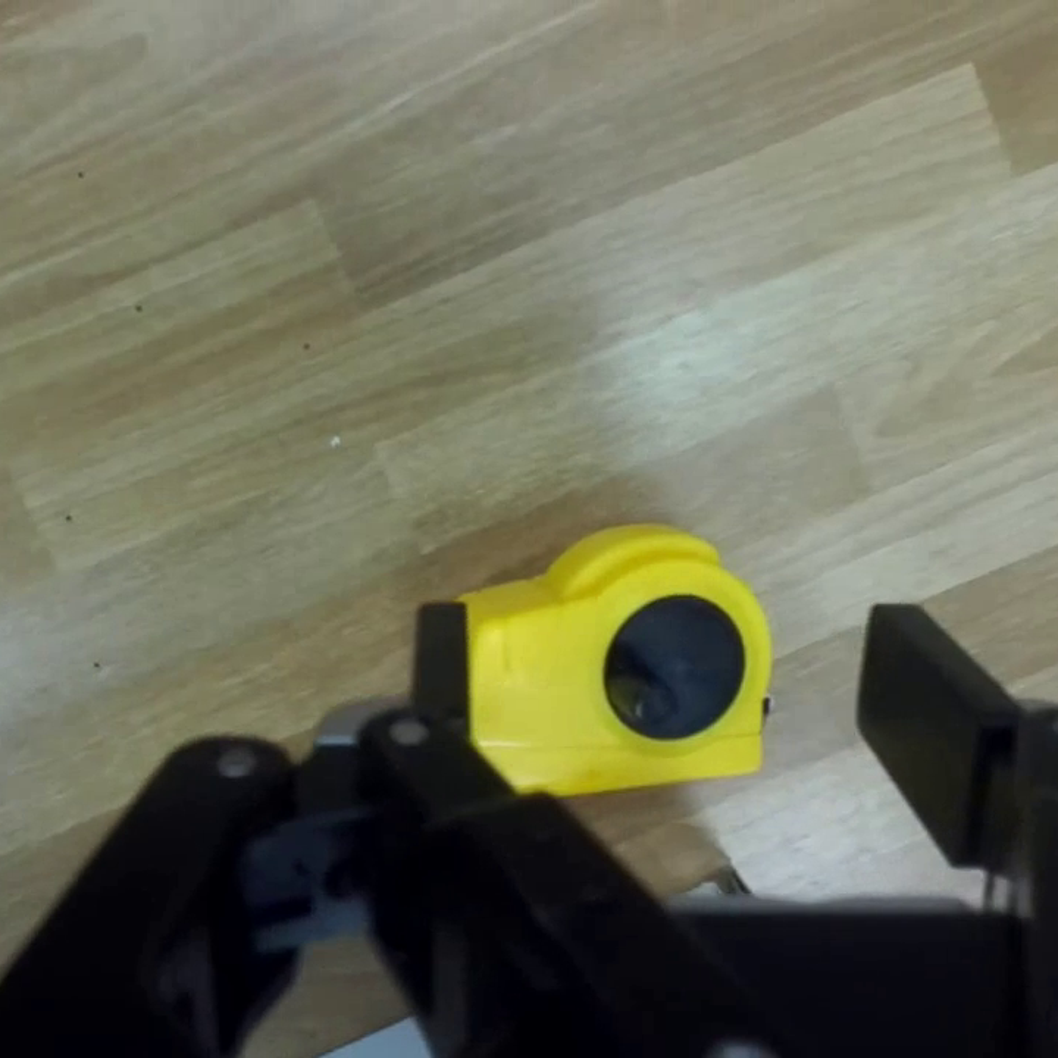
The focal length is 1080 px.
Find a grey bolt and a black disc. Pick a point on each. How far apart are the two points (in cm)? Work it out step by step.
Grey bolt: pixel (238, 758), depth ≈ 11.4 cm
Black disc: pixel (676, 648), depth ≈ 18.8 cm
Difference across the image ≈ 6.0 cm
Depth difference = 18.8 - 11.4 = 7.4 cm
Straight-line distance = √(difference across the image² + depth difference²) = √(6.0² + 7.4²) = 9.5 cm
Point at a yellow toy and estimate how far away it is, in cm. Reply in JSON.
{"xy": [617, 644], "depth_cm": 18.8}
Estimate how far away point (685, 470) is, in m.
0.234
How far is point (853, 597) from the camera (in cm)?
23.9
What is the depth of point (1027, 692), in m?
0.244
